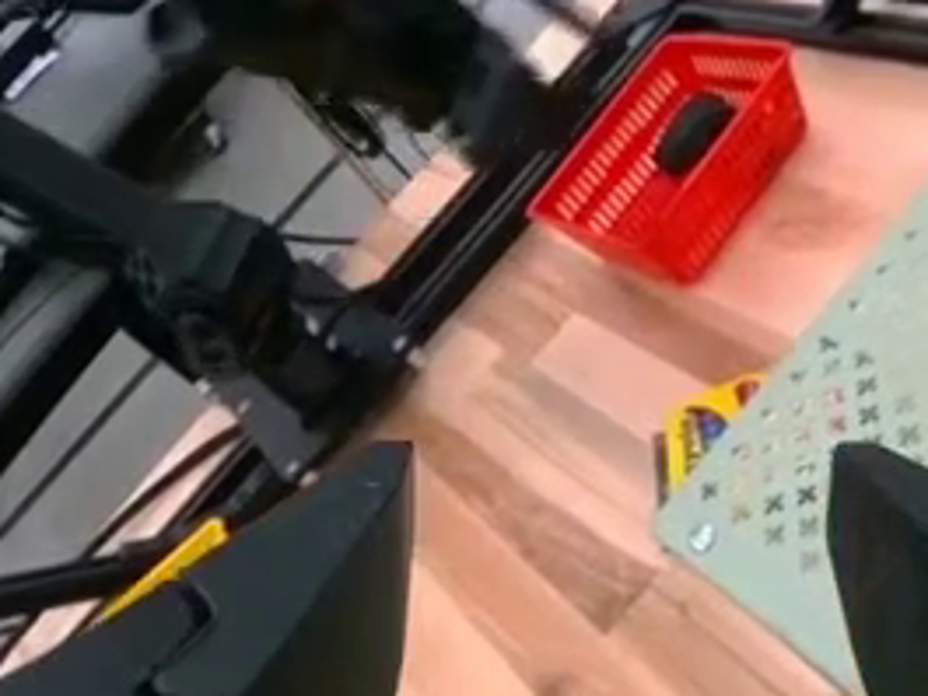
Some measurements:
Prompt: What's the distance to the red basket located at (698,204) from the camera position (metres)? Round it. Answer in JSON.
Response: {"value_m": 0.63}

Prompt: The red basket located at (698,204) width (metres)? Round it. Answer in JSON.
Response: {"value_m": 0.16}

